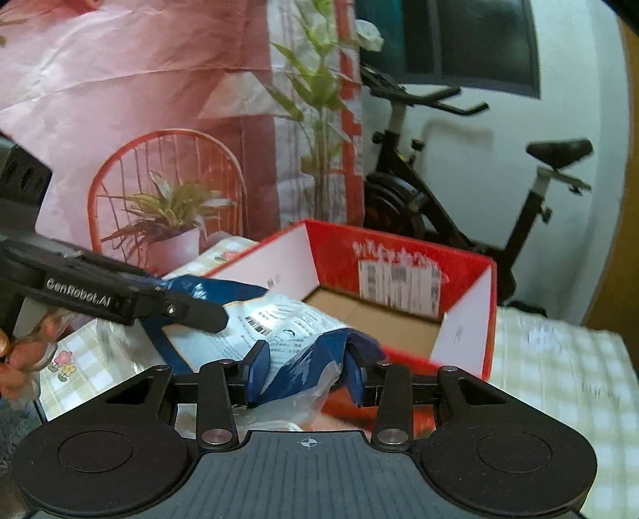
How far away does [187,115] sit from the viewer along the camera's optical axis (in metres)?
0.574

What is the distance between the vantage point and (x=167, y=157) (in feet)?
1.912

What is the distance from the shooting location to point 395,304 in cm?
46.4

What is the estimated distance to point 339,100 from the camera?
2.855 ft

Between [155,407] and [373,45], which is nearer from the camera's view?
[155,407]

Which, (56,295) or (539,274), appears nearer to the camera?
(56,295)

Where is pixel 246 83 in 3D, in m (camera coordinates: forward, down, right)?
(0.637, -0.505, -0.153)

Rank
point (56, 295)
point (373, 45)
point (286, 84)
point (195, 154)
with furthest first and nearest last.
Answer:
1. point (373, 45)
2. point (286, 84)
3. point (195, 154)
4. point (56, 295)

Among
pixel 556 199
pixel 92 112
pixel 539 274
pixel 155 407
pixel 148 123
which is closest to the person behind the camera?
pixel 155 407

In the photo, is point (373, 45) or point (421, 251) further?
point (373, 45)

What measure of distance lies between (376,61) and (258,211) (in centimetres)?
117.7

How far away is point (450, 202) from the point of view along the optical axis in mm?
1221

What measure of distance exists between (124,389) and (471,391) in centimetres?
10.5

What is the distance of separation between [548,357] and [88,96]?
96.2 centimetres

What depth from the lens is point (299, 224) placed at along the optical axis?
1.585ft

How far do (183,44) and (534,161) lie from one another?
126.5cm

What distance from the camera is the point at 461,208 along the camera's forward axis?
1.193 meters

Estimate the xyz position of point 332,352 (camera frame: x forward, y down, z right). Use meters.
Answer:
(0.127, 0.032, 0.011)

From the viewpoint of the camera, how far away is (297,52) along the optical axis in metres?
0.692

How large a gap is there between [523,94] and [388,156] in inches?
27.20

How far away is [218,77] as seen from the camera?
1.906 feet

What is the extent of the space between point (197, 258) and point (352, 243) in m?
0.399

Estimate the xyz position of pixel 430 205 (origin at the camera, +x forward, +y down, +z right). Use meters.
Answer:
(1.042, -0.283, 0.472)
